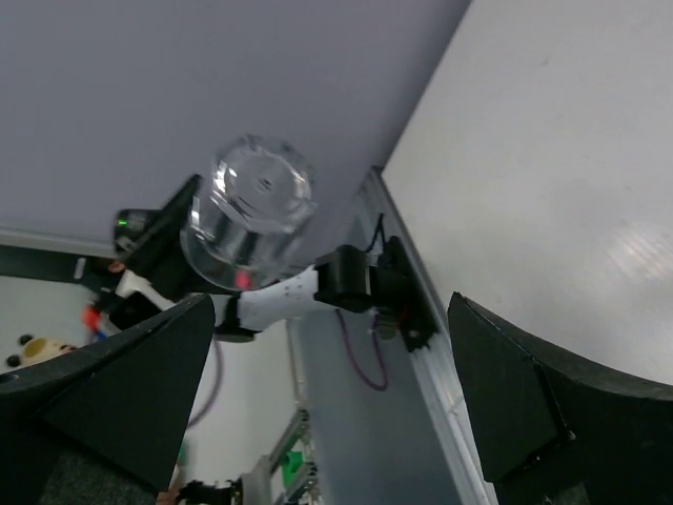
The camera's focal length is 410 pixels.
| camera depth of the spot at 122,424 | 8.9 centimetres |
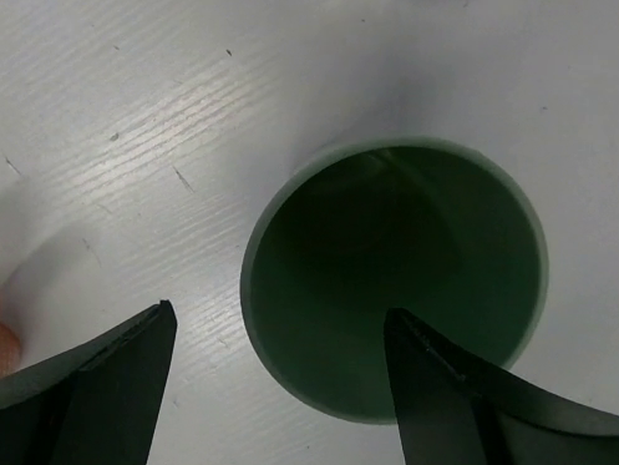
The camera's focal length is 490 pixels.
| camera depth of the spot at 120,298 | 26.7 centimetres |
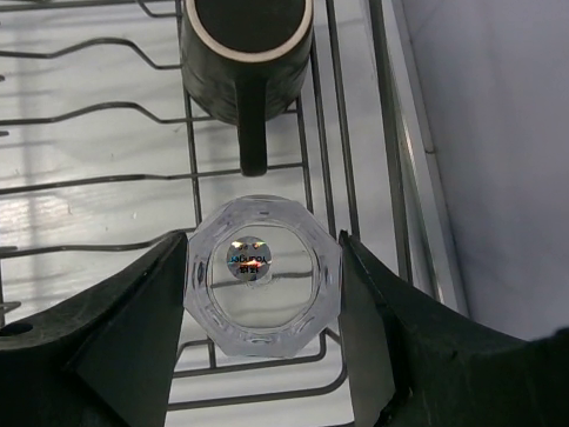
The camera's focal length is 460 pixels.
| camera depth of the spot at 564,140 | 20.5 centimetres |
